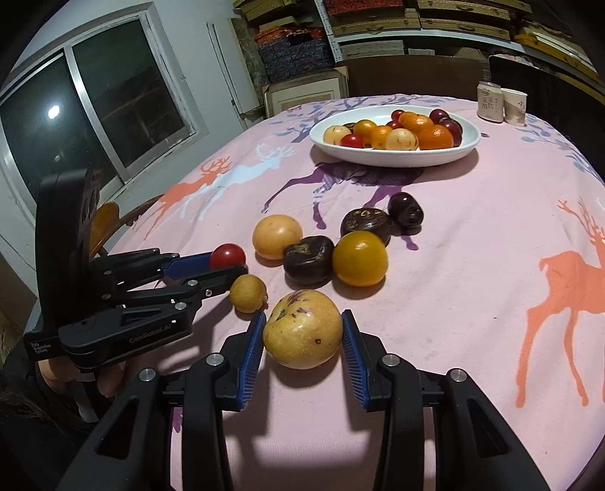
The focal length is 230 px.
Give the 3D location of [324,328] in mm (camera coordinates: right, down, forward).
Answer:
(9, 31, 100)

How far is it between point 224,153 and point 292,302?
1.523ft

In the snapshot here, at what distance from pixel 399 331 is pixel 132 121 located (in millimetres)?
1588

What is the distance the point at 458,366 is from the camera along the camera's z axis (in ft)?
0.33

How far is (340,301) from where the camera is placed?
15.5 cm

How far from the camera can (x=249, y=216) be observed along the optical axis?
260 millimetres

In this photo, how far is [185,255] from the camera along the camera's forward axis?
238mm

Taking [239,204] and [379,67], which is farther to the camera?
[379,67]

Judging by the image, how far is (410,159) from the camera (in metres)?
0.21

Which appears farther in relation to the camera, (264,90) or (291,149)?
(264,90)

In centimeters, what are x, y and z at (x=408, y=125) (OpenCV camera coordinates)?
(14.4, -18.2, 26.1)

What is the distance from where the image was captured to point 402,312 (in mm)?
136

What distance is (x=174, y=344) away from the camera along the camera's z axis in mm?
161

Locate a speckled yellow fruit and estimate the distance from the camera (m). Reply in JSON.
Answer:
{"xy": [303, 334], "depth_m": 0.097}

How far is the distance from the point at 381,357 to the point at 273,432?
8.0 centimetres

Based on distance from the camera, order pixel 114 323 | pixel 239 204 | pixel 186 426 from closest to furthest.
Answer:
pixel 186 426 < pixel 114 323 < pixel 239 204

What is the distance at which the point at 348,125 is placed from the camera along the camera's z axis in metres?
0.32

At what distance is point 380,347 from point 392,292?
0.07 m
